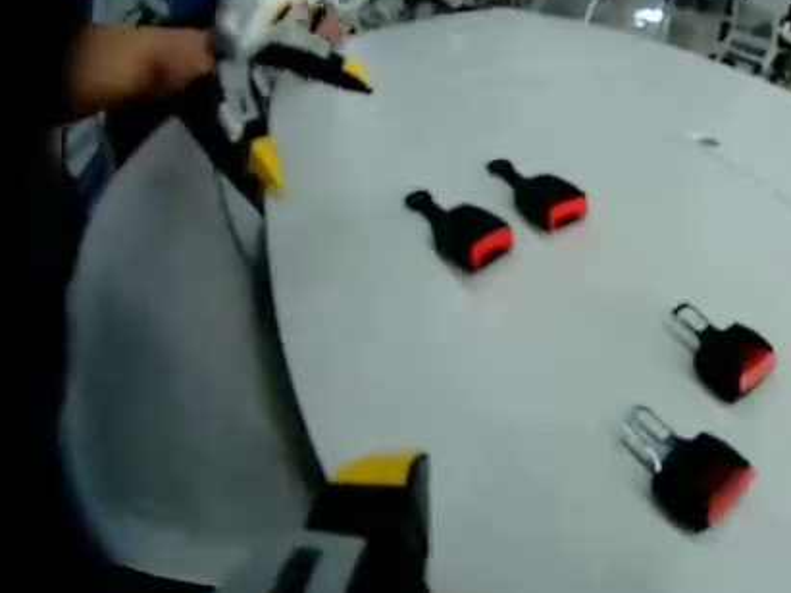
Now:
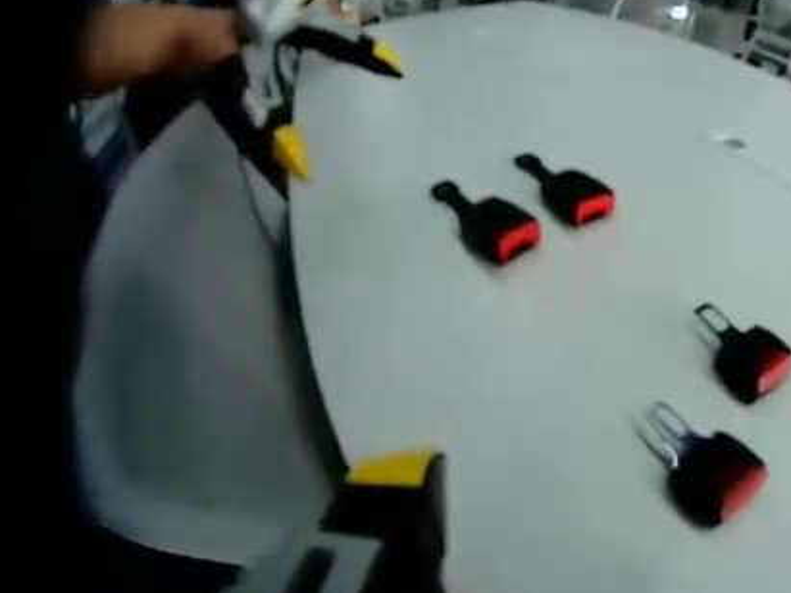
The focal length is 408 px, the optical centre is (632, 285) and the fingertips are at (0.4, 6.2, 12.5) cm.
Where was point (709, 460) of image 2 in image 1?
[693, 462]
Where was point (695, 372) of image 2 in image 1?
[675, 373]
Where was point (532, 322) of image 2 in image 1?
[506, 329]
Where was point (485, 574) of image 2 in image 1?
[471, 582]
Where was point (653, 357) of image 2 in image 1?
[631, 360]
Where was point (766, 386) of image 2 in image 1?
[748, 384]
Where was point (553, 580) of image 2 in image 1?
[540, 588]
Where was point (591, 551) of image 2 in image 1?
[578, 559]
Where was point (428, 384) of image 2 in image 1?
[405, 394]
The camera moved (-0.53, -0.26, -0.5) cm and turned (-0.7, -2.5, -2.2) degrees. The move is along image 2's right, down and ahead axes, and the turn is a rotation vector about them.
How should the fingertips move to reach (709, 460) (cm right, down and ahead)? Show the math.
In image 1: (693, 462)
Lens distortion: small
Corrected for the turn = (693, 462) rotated by (0.7, 2.5, 2.2) degrees = (704, 460)
Disparity in x = 704 - 709 = -5 px, too small to triangulate
Estimated depth ≈ 22.9 cm
Right of the camera ≈ 4.6 cm
Down from the camera ≈ 10.6 cm
From the fingertips = (right, down, depth) - fingertips = (4.6, 10.6, 22.9) - (0.4, 6.2, 12.5) = (4.2, 4.4, 10.4) cm
Is that point where the fingertips would close? no
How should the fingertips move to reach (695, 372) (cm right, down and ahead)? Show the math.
In image 1: (675, 373)
Lens distortion: small
Corrected for the turn = (675, 373) rotated by (0.7, 2.5, 2.2) degrees = (690, 370)
Disparity in x = 690 - 695 = -5 px, too small to triangulate
Estimated depth ≈ 30.3 cm
Right of the camera ≈ 4.8 cm
Down from the camera ≈ 6.6 cm
From the fingertips = (right, down, depth) - fingertips = (4.8, 6.6, 30.3) - (0.4, 6.2, 12.5) = (4.4, 0.4, 17.8) cm
Is that point where the fingertips would close? no
